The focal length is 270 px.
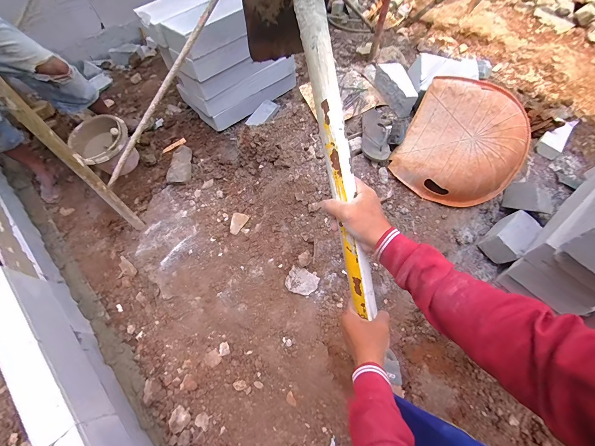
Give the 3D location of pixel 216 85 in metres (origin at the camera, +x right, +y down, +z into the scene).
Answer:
(-0.401, -0.683, 1.360)

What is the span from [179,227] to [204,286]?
300 millimetres

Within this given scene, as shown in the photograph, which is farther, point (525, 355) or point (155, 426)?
point (155, 426)

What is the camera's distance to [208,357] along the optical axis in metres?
1.116

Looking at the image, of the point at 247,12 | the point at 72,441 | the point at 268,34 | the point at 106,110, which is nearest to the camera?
the point at 247,12

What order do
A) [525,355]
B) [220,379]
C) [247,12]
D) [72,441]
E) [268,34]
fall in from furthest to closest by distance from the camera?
1. [220,379]
2. [72,441]
3. [268,34]
4. [247,12]
5. [525,355]

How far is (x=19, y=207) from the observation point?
134.8cm

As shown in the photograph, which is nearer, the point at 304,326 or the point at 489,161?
the point at 489,161

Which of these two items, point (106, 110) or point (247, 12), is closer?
point (247, 12)

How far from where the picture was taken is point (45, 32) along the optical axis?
1737 millimetres

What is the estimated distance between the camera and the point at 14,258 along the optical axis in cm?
113.6

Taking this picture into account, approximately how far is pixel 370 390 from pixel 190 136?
153.7 cm

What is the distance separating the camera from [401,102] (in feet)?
3.432

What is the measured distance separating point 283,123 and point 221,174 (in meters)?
0.418

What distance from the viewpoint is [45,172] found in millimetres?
1514

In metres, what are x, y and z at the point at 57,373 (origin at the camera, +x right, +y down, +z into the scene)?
(-0.697, 0.438, 0.793)

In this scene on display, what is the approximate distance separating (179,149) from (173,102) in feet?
1.514

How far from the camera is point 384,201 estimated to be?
1005mm

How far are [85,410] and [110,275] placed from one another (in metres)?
0.674

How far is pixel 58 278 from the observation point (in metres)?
1.180

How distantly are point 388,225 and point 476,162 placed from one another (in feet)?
2.111

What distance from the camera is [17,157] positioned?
1422 millimetres

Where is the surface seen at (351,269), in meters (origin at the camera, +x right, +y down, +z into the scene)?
(0.095, 0.082, 0.478)
